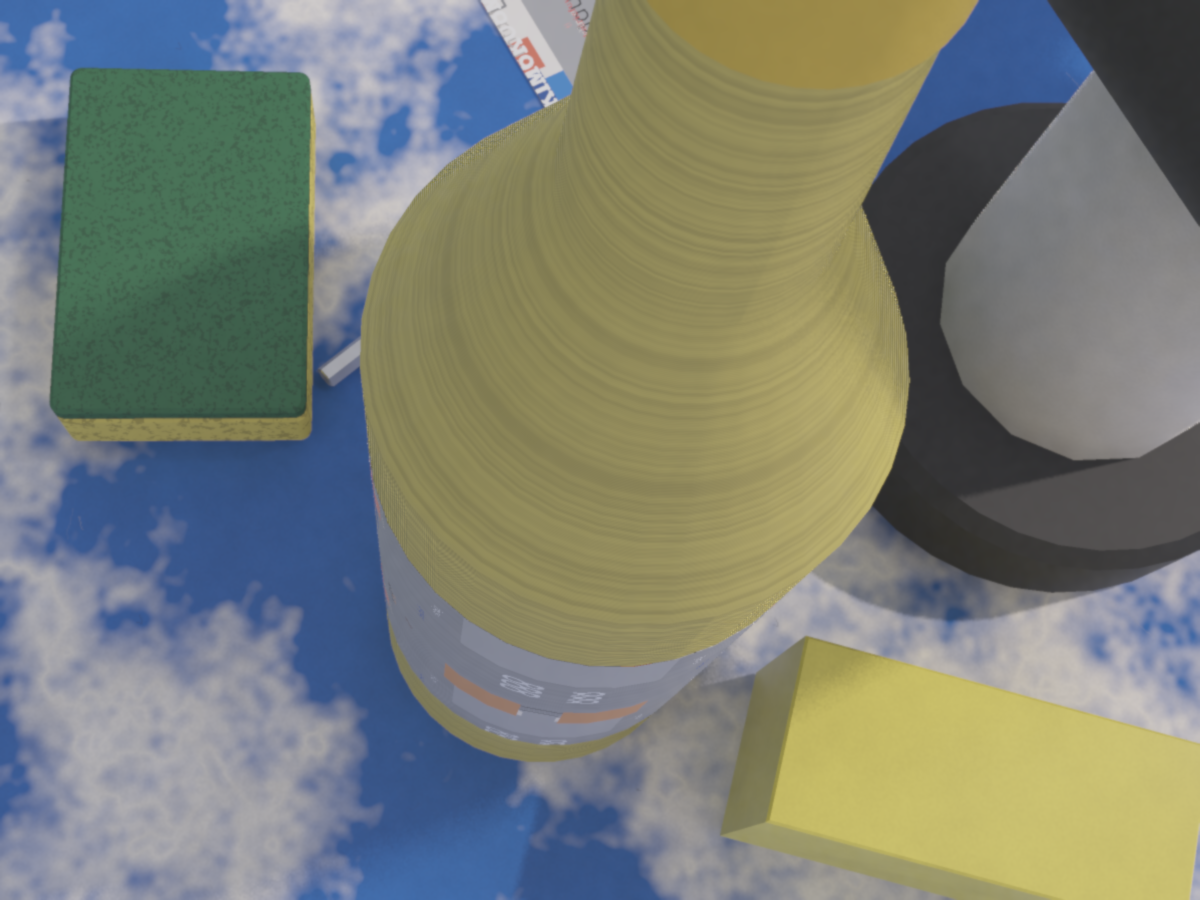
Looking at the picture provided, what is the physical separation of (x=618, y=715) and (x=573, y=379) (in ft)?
0.471

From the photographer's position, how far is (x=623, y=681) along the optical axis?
0.256 m

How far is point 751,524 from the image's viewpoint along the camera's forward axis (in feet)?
0.636

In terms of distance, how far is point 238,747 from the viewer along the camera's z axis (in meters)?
0.377

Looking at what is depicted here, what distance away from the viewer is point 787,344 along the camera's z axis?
0.170 metres

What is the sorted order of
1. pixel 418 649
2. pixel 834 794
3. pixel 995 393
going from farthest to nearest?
1. pixel 995 393
2. pixel 834 794
3. pixel 418 649

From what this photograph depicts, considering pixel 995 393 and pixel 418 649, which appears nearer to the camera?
pixel 418 649

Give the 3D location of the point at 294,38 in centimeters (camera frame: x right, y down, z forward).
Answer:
(-8.3, -11.2, 43.2)

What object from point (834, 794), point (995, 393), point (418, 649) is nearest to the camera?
point (418, 649)

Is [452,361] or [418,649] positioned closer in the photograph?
[452,361]

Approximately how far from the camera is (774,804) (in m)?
0.332

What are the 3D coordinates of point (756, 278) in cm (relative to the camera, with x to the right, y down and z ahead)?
(1.5, -1.7, 15.4)

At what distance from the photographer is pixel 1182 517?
38.2cm

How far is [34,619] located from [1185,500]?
279 millimetres

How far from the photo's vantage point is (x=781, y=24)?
0.367ft

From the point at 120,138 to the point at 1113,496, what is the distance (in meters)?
0.258

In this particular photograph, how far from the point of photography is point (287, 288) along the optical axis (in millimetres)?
384

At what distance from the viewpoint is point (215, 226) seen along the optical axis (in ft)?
1.269

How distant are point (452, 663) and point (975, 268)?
0.161m

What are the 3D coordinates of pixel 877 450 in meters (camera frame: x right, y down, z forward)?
(0.036, 0.000, 0.207)

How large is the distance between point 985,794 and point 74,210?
0.827ft
